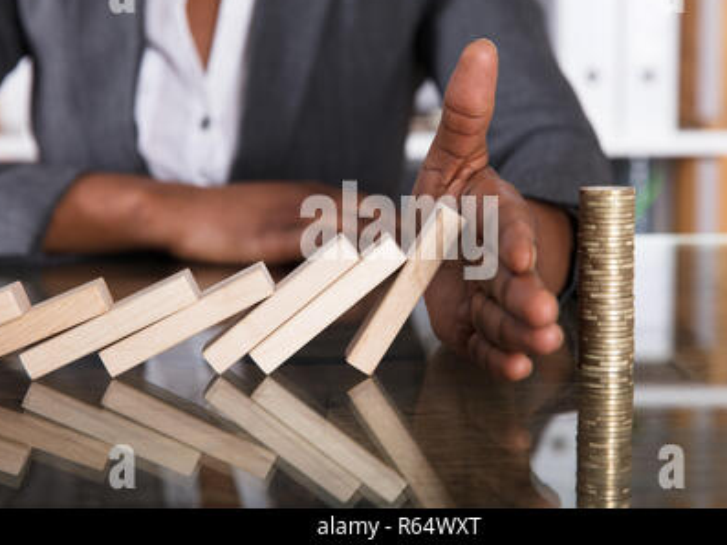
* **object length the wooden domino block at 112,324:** 0.072 m
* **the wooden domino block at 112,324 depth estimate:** 0.603 m
